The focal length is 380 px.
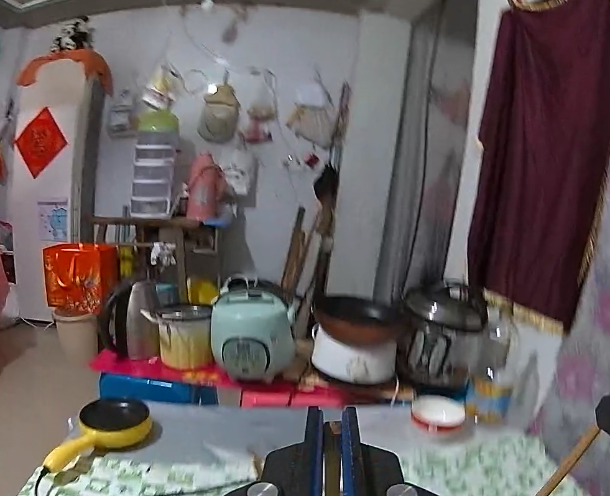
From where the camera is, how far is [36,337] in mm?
1940

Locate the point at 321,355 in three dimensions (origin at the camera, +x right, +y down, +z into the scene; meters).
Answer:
(0.040, 0.269, 0.938)

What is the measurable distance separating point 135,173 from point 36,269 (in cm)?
94.0

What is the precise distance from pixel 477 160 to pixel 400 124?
1.113 m

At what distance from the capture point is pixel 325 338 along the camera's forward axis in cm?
94.2

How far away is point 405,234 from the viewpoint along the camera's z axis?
231.4 centimetres

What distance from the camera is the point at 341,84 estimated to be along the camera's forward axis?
2304mm

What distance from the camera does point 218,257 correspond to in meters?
2.247

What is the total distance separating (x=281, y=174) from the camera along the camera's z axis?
2.400m

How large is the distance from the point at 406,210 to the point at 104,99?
2.101m

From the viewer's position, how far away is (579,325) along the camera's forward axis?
0.625 metres

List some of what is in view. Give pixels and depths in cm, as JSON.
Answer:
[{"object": "maroon curtain", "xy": [542, 160], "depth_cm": 85.9}, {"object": "floor", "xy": [18, 389], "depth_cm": 135.8}, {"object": "low shelf", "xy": [157, 368], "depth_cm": 93.9}, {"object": "pale back wall", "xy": [281, 66], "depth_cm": 227.5}]

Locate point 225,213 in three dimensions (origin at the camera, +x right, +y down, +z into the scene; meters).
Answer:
(-0.464, -0.212, 2.212)

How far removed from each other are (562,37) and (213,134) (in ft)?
6.437

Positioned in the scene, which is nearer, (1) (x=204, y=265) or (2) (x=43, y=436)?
(2) (x=43, y=436)

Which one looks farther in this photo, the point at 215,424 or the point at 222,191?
the point at 222,191

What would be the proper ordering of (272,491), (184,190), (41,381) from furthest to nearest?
(184,190) > (41,381) > (272,491)

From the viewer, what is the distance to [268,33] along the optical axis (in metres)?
2.230
